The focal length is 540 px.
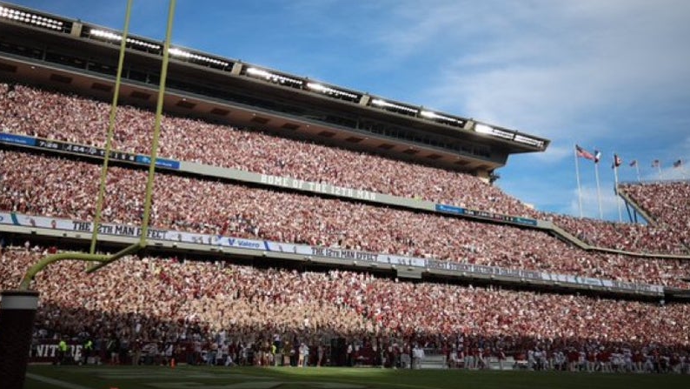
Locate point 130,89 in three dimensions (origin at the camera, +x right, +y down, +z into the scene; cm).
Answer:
(-1778, -874, 4441)

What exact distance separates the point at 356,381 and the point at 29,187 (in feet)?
81.6

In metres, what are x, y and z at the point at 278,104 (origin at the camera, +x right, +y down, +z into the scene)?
(-6.28, -8.46, 50.56)

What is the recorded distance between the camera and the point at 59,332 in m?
22.5

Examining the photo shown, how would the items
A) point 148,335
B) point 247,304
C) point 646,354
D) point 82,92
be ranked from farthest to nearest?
point 82,92 → point 646,354 → point 247,304 → point 148,335

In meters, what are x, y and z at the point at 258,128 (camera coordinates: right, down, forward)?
(-8.26, -6.32, 51.20)

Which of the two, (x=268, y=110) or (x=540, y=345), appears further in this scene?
(x=268, y=110)

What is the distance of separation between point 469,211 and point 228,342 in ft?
104

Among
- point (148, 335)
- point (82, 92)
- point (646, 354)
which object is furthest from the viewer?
point (82, 92)

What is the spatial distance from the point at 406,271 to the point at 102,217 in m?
21.0

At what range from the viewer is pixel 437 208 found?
49650 millimetres

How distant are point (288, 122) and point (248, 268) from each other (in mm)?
19746

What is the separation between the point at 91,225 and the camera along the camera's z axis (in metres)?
30.8

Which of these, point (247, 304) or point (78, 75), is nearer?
point (247, 304)

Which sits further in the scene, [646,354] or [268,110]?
[268,110]

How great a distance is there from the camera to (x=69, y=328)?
2277 centimetres

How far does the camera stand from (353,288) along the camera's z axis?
35872 millimetres

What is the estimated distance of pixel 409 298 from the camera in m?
36.7

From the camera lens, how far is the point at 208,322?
26.7 metres

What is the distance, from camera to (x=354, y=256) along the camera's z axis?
1499 inches

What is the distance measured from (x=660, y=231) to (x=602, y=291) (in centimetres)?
1713

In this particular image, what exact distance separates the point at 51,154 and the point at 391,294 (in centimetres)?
2464

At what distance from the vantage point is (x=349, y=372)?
21.2 metres
